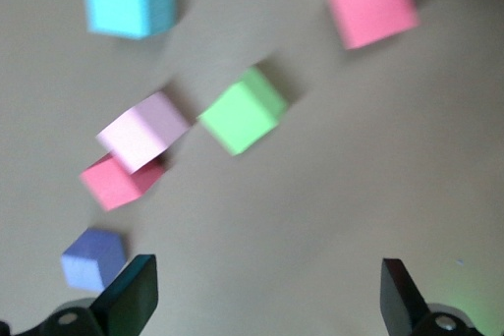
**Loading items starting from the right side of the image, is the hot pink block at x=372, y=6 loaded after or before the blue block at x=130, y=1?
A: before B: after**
A: before

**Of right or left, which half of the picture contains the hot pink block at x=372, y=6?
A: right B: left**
A: right

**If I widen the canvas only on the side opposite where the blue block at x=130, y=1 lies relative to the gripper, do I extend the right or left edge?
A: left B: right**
B: right

